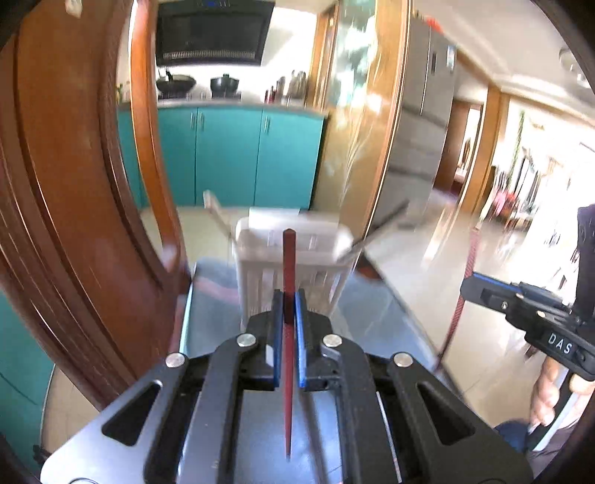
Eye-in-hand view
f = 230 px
the spot at (416,196)/the red chopstick @ (289,260) farther from lens - The spot at (416,196).
Euclidean the red chopstick @ (289,260)–the spot at (462,332) - 1.58 m.
the spot at (462,332)/the spot at (460,166) farther from lens - The spot at (460,166).
